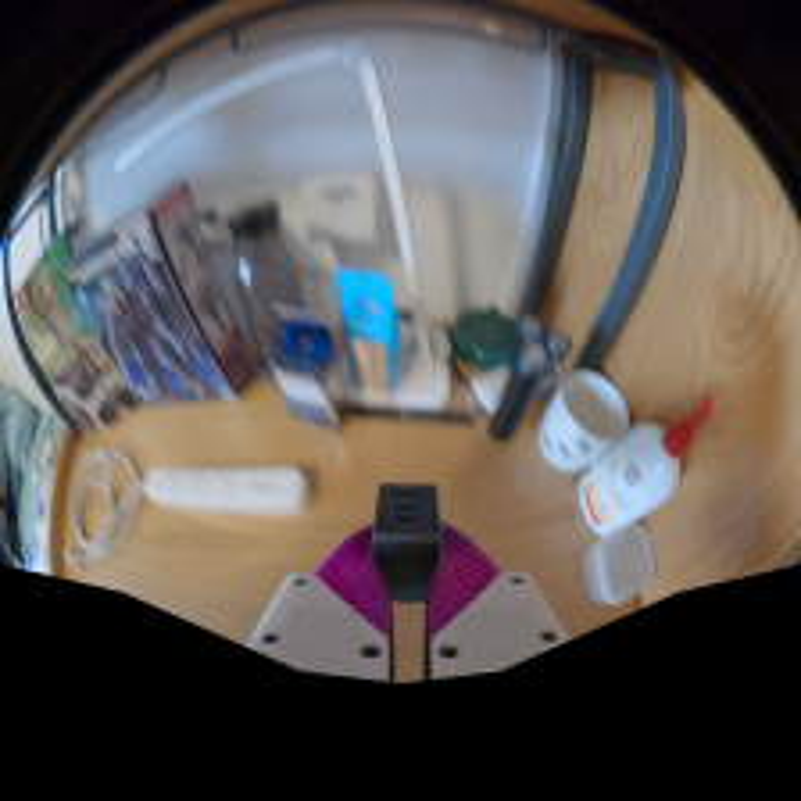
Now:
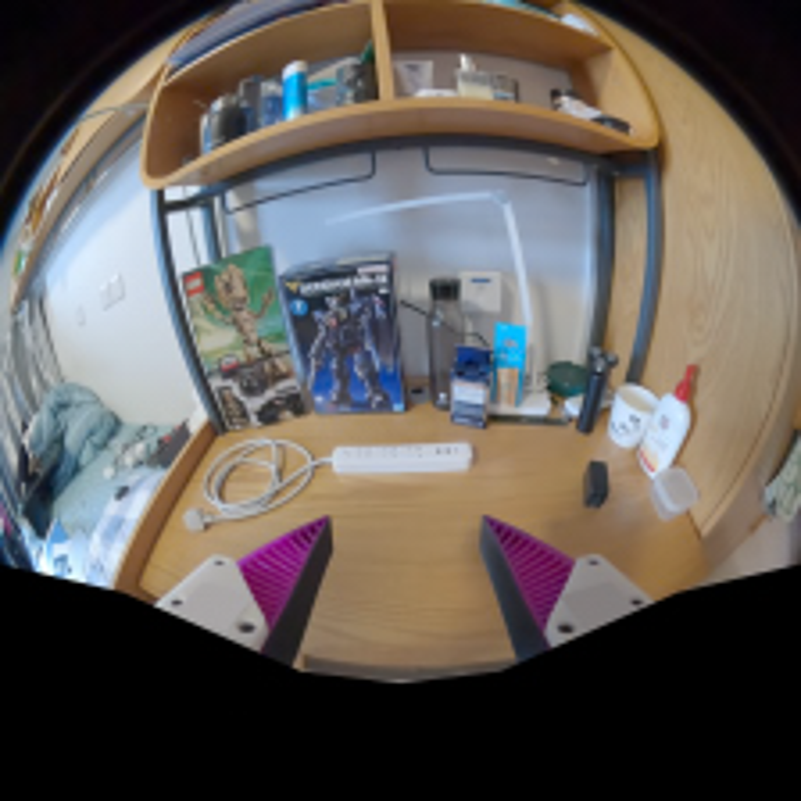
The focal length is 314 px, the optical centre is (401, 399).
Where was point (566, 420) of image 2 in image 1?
[474, 412]
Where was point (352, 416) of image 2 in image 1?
[183, 409]
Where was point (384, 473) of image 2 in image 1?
[202, 509]
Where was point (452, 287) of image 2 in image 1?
[263, 221]
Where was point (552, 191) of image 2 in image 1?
[482, 67]
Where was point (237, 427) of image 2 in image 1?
[89, 432]
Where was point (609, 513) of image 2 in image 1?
hidden
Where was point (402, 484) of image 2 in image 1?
[220, 530]
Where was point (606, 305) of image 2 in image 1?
[559, 234]
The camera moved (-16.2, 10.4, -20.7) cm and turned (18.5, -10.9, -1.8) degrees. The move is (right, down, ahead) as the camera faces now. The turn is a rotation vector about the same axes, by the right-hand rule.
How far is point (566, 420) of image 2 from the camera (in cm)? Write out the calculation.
In image 1: (474, 412)
Lens distortion: too large to triangulate
Depth by eye ≈ 55.0 cm
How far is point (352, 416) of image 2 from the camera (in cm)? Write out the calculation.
In image 1: (183, 409)
Lens distortion: too large to triangulate
Depth by eye ≈ 63.4 cm
